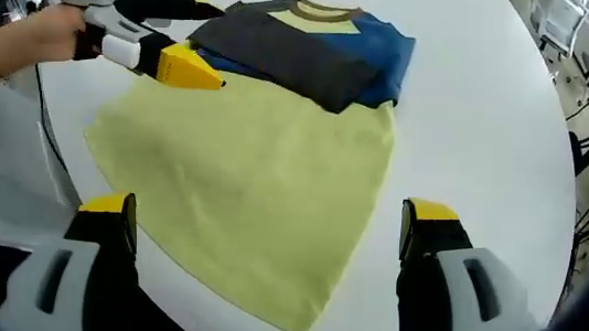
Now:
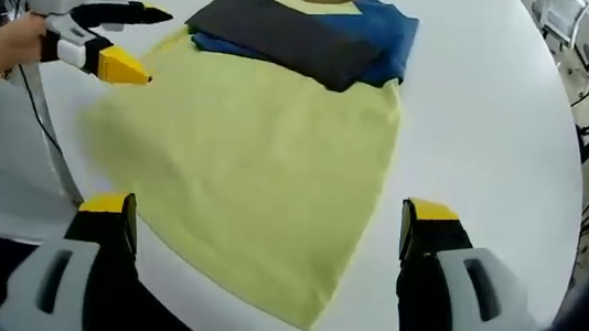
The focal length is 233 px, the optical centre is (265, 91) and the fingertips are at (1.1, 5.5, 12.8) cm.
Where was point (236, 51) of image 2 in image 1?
[236, 69]
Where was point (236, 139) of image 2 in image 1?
[236, 157]
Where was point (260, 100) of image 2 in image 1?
[259, 120]
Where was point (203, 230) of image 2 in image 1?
[202, 241]
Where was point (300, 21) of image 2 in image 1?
[300, 40]
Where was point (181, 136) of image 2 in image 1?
[182, 151]
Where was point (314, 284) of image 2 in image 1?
[308, 294]
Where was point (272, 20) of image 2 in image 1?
[273, 38]
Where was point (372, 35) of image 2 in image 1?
[369, 55]
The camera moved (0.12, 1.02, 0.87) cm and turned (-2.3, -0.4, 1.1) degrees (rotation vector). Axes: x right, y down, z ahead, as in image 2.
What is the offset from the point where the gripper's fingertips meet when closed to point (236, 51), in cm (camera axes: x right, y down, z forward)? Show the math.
Same point in image 1: (236, 69)
Lens distortion: small
With the camera's turn undone = (236, 69) rotated by (2.3, 0.4, -1.1) degrees = (237, 60)
Shift in y = 60 - 51 = 9 px, too small to triangulate
Depth by eye: about 29.5 cm
Right of the camera = (x - centre x) * depth / focal length = (236 - 265) * 29.5 / 233 = -3.7 cm
Down from the camera = (y - centre y) * depth / focal length = (51 - 91) * 29.5 / 233 = -5.1 cm
Offset = (right, down, depth) - fingertips = (-3.7, -5.1, 29.5) - (1.1, 5.5, 12.8) = (-4.8, -10.6, 16.7) cm
If I closed now, would that point be between the fingertips? no
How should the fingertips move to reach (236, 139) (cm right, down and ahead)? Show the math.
Same point in image 1: (236, 157)
Lens distortion: small
With the camera's turn undone = (236, 157) rotated by (2.3, 0.4, -1.1) degrees = (239, 147)
Shift in y = 147 - 139 = 8 px, too small to triangulate
Depth by eye: about 20.9 cm
Right of the camera = (x - centre x) * depth / focal length = (236 - 265) * 20.9 / 233 = -2.6 cm
Down from the camera = (y - centre y) * depth / focal length = (139 - 91) * 20.9 / 233 = 4.3 cm
Offset = (right, down, depth) - fingertips = (-2.6, 4.3, 20.9) - (1.1, 5.5, 12.8) = (-3.7, -1.2, 8.1) cm
If I closed now, would that point be between the fingertips? no
